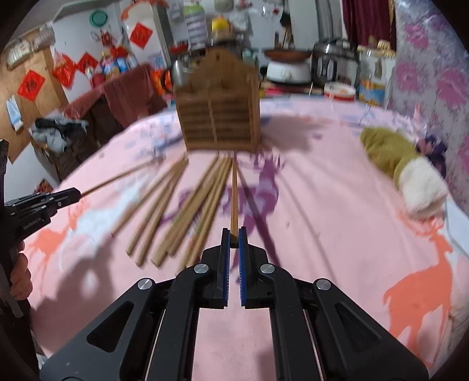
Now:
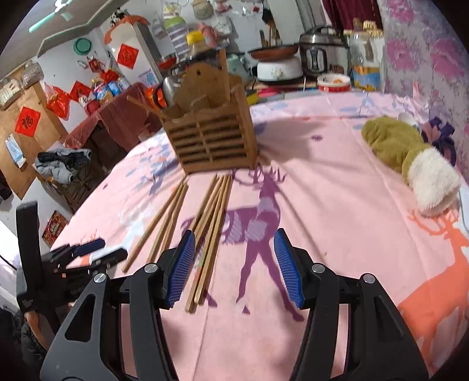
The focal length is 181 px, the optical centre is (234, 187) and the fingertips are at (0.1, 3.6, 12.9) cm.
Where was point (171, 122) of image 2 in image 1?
[183, 99]
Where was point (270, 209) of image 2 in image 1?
[269, 190]
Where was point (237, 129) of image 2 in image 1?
[247, 113]
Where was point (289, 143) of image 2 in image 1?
[291, 137]
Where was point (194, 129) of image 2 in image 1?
[205, 107]
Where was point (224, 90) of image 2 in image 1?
[241, 74]
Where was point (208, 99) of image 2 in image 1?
[221, 83]
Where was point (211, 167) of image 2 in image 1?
[214, 146]
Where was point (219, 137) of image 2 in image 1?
[228, 119]
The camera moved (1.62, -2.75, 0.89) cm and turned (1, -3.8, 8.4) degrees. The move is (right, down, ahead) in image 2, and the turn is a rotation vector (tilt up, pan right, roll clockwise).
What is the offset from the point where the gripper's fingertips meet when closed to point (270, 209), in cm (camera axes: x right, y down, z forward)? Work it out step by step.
Match in image 1: (269, 190)
Lens distortion: small
With the camera's turn undone = (269, 190) rotated by (-1, 3.8, -8.4) degrees = (282, 187)
Parallax in y = 187 − 209 = -22 px
Pixels from centre = 187 − 187 = 0 px
Depth = (focal length × move down − pixels from centre × move ahead) / parallax = (181 × (-2.75) − 0 × 0.89) / (-22) = (-497.75 − 0) / (-22) = -497.75 / (-22) = 22.6 cm
Right of the camera = (x − centre x) × depth / focal length = (270 − 234) × 22.6 / 181 = 4.5 cm
Down from the camera = (y − centre y) × depth / focal length = (209 − 187) × 22.6 / 181 = 2.7 cm
From the fingertips = (right, down, depth) − fingertips = (4.5, 2.7, 22.6) − (0.1, 3.6, 12.9) = (4.4, -0.9, 9.7) cm
Between the fingers? no
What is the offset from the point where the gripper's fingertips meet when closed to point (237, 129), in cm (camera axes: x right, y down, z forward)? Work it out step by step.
Match in image 1: (247, 113)
Lens distortion: too large to triangulate
Depth by eye ≈ 26.6 cm
Right of the camera ≈ 0.5 cm
Down from the camera ≈ -8.9 cm
From the fingertips = (right, down, depth) − fingertips = (0.5, -8.9, 26.6) − (0.1, 3.6, 12.9) = (0.4, -12.5, 13.7) cm
Between the fingers? no
